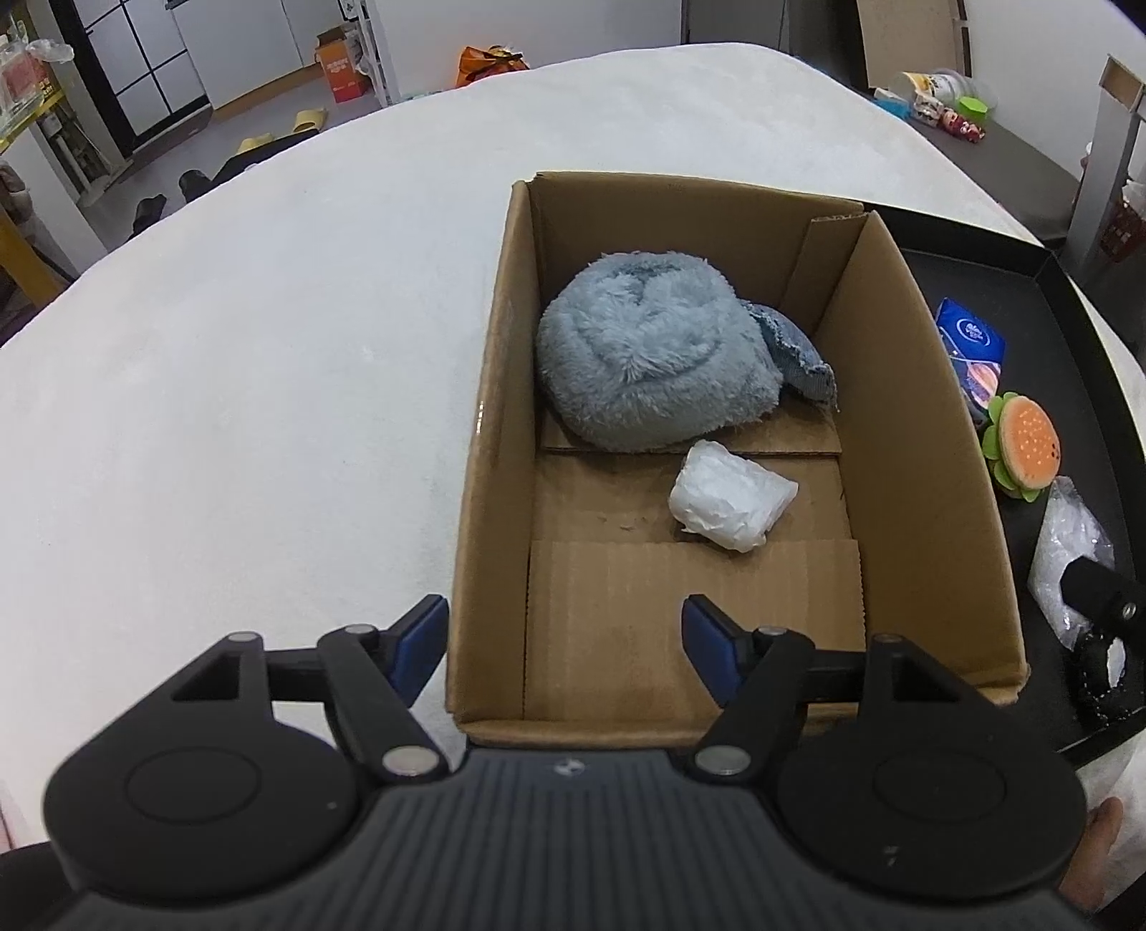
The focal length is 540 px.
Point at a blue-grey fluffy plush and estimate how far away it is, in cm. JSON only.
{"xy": [650, 354], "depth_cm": 15.4}
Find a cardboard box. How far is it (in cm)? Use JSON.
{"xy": [574, 576], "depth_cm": 18.5}
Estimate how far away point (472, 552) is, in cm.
11.0
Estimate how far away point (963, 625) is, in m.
0.12
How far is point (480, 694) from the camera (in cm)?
11.5
